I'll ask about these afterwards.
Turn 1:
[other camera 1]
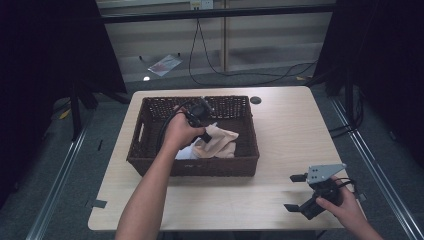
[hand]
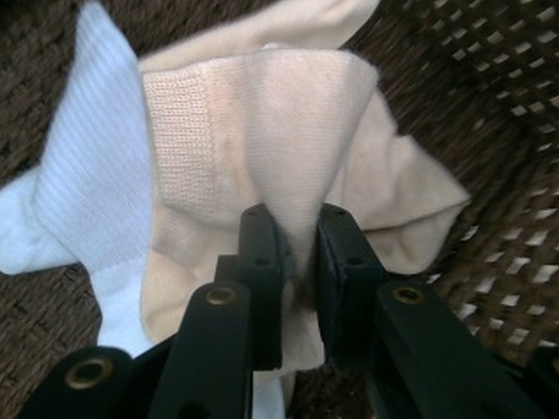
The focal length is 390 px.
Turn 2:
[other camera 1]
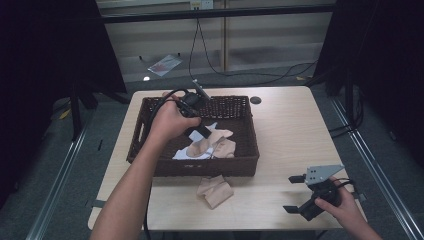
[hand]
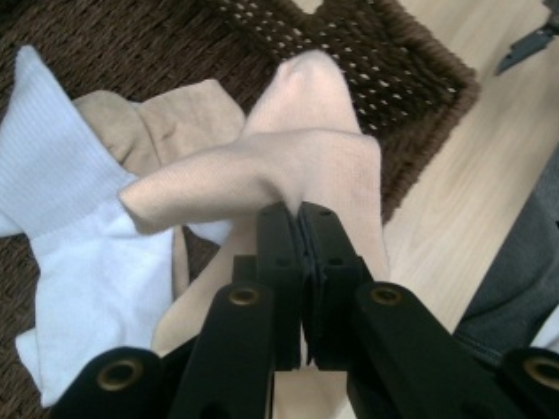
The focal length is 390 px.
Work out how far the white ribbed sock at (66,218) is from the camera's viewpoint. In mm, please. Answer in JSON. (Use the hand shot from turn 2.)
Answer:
{"estimate_mm": 222}
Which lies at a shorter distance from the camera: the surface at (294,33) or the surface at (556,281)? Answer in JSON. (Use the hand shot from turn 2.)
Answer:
{"estimate": "surface at (294,33)"}
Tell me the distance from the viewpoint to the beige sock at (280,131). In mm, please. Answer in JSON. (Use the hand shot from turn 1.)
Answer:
{"estimate_mm": 101}
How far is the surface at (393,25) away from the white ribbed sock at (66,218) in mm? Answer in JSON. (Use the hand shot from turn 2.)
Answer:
{"estimate_mm": 211}
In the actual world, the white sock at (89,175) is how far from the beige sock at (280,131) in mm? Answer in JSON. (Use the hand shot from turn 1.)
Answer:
{"estimate_mm": 89}
